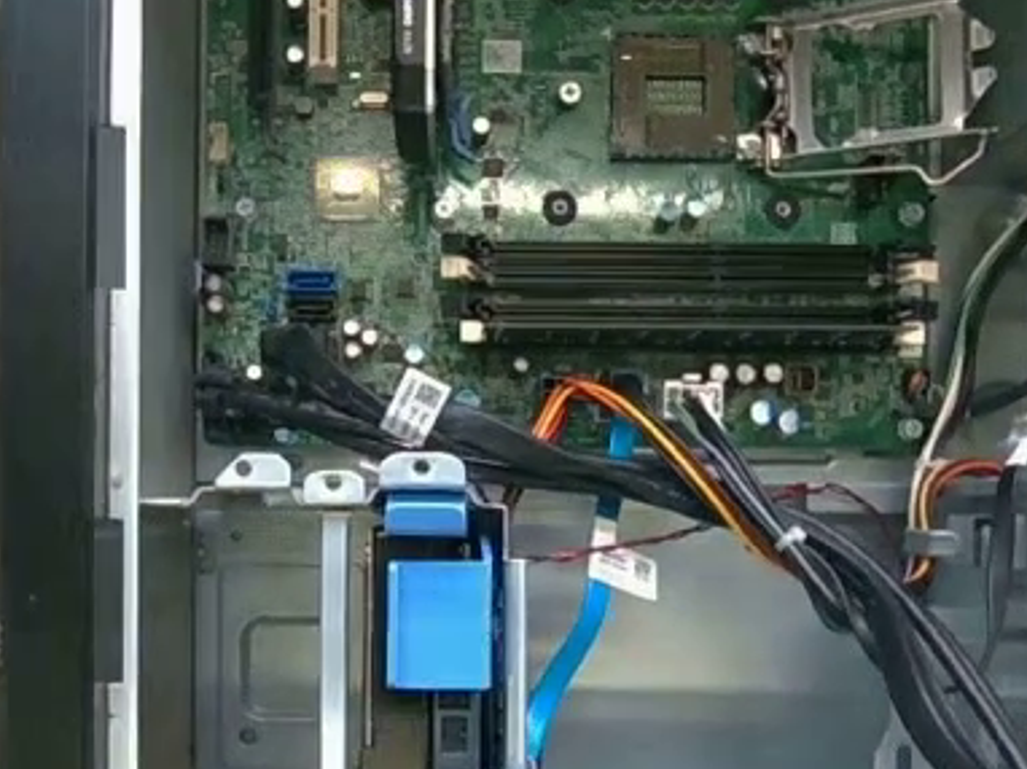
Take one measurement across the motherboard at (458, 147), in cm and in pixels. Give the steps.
True span ≈ 22.3 cm
Endpoints: (205, 142), (874, 156)
Span in pixels = √((874 − 205)² + (156 − 142)²) = 669 px
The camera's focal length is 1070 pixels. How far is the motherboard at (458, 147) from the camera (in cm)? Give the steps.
Distance = focal length × true span / span in pixels = 1070 × 22.3 / 669 = 35.7 cm
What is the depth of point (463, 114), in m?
0.351
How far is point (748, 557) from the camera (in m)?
0.378
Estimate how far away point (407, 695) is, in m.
0.222
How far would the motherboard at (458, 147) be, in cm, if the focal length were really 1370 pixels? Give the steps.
Distance = focal length × true span / span in pixels = 1370 × 22.3 / 669 = 45.7 cm
